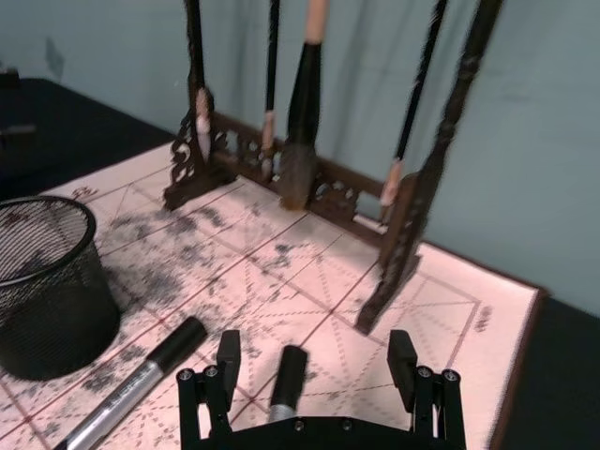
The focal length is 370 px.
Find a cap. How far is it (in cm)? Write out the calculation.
Location: (287, 369)
Opposite edges: (284, 404), (298, 347)
Size in the image = √((298 − 284)² + (404 − 347)²) = 59 px
Real size ≈ 4.3 cm
Distance from the camera = focal length × real size ÷ size in the image = 370 × 4.3 ÷ 59 = 27.0 cm
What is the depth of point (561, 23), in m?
0.28
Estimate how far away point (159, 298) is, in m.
0.32
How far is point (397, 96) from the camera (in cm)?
37.4
